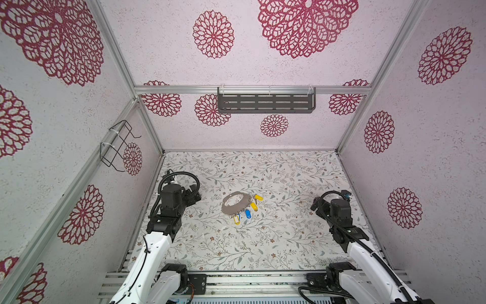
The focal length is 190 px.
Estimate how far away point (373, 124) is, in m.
0.972
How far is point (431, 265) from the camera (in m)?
0.683
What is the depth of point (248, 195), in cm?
102.2
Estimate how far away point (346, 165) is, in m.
1.227
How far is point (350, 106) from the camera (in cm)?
104.7
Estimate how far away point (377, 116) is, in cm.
94.7
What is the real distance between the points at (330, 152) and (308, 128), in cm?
23.4
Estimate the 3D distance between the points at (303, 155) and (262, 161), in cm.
28.1
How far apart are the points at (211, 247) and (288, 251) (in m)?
0.345
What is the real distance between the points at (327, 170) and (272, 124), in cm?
43.8
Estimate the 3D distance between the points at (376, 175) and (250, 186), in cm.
64.7
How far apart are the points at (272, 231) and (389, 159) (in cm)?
63.9
